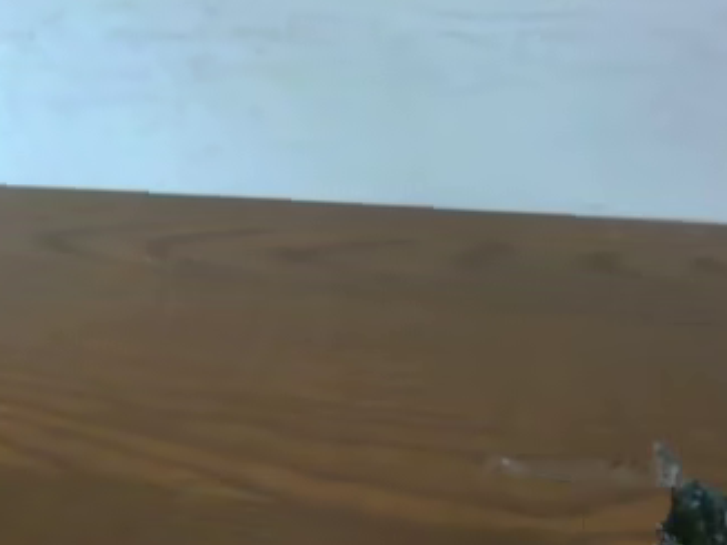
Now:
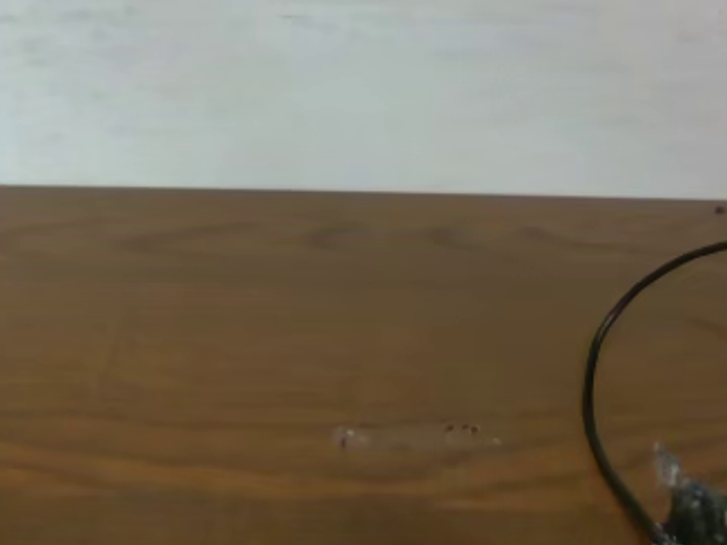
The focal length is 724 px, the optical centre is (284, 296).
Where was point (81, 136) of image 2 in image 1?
[238, 150]
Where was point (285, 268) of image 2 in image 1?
[437, 287]
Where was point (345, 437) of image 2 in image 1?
[501, 465]
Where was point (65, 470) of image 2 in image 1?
[221, 473]
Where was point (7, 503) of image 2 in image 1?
[167, 500]
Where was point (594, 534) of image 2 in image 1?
out of view
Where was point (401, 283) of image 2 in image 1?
[559, 310]
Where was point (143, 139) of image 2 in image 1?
[297, 153]
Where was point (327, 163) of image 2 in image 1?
[482, 183]
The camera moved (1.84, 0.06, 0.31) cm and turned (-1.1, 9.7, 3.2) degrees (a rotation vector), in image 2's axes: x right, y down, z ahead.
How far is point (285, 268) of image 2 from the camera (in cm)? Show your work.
Same point in image 1: (437, 287)
Lens distortion: small
Without the rotation = (437, 287) rotated by (1.1, -9.7, -3.2) degrees = (311, 268)
Parallax in x = 311 - 285 = 26 px
Pixels from centre = 311 - 284 = 27 px
Depth = (focal length · move right - pixels from centre · move ahead) / parallax = (724 · 1.84 - 27 · 0.31) / 26 = (1332.16 - 8.37) / 26 = 1323.79 / 26 = 50.9 cm
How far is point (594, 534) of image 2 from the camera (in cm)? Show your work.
Same point in image 1: out of view, so can't triangulate
Depth by eye ≈ 30.6 cm
